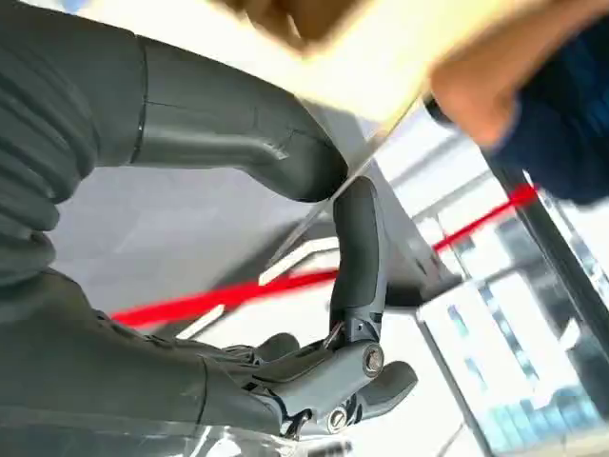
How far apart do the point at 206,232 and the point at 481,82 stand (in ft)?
7.355

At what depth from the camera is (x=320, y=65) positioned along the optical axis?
1.445 feet

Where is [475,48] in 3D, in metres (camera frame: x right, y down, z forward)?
(0.225, -0.237, 0.522)

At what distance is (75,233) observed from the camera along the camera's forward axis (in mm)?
1994

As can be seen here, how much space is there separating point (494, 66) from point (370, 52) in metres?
0.179

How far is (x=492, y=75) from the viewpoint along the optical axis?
1.671 ft

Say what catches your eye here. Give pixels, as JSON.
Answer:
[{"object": "card", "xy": [373, 147]}]

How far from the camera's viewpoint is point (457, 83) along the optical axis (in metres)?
0.522

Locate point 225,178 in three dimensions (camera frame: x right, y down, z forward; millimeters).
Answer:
(-390, -252, 2123)

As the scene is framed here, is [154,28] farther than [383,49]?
No

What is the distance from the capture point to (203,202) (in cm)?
223.1

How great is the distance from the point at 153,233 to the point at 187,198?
0.340 m

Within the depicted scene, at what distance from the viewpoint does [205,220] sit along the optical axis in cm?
243.5

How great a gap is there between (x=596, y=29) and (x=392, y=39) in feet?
1.303

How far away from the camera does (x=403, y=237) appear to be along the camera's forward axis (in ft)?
4.045

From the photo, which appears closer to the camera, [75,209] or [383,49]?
[383,49]

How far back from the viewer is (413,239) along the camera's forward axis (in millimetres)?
1263

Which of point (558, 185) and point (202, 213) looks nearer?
point (558, 185)
